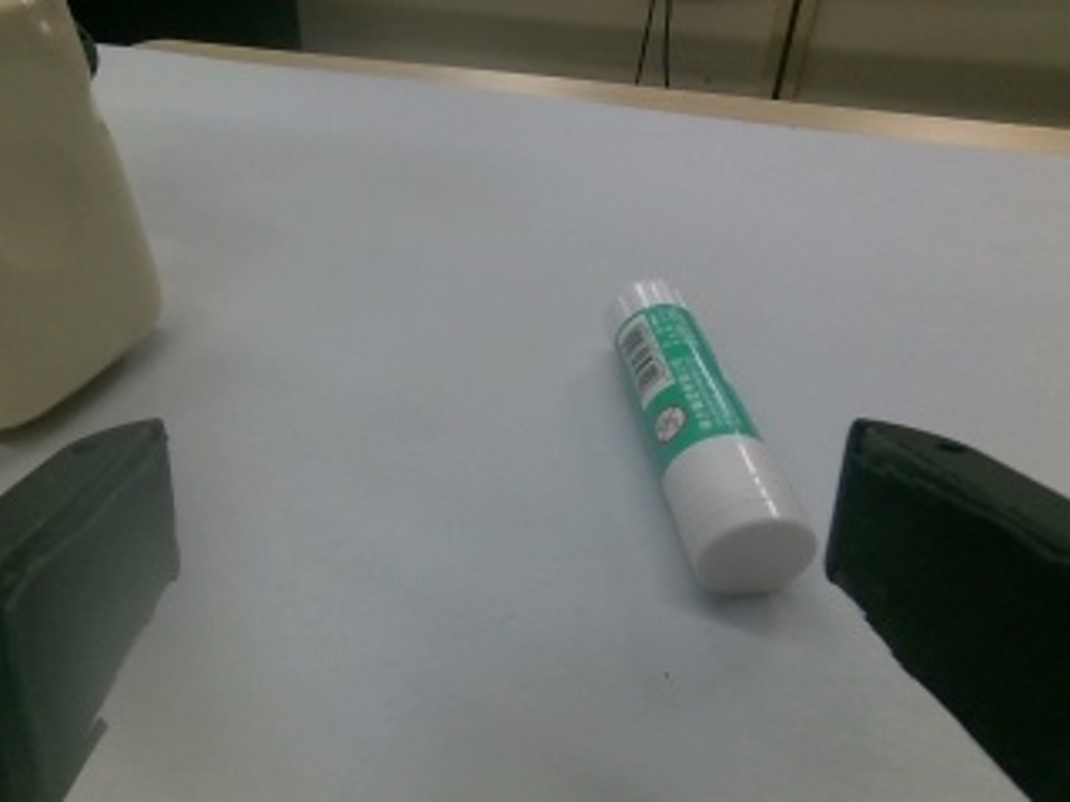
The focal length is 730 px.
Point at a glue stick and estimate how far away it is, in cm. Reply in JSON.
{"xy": [737, 512], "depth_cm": 15.0}
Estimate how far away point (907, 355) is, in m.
0.221
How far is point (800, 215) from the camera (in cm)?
29.2
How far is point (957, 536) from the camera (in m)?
0.070
